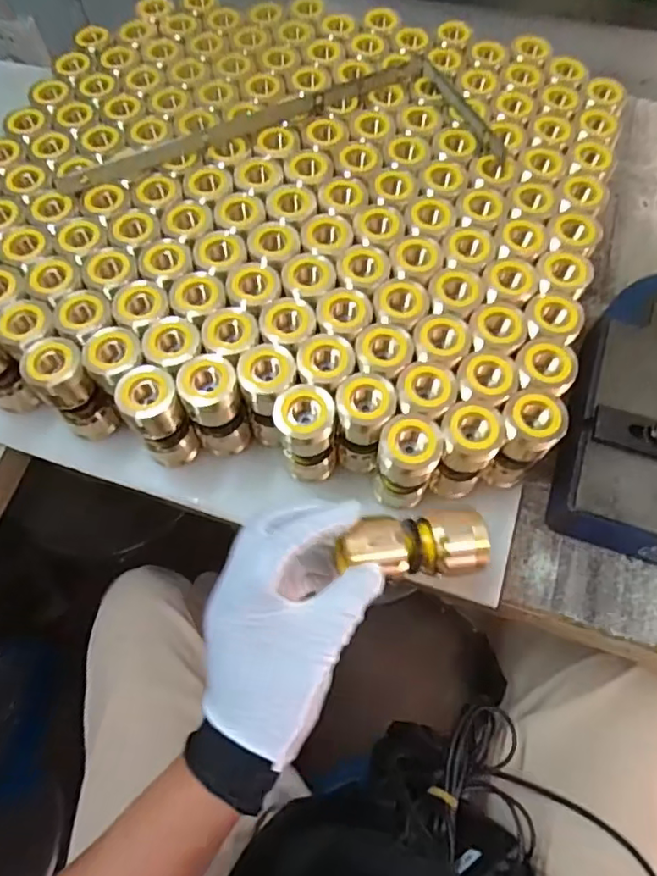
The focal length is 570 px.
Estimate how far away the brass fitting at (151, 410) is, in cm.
42.7
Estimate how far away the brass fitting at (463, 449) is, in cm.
41.6
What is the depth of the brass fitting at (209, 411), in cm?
43.1
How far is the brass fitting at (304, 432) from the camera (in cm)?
42.1
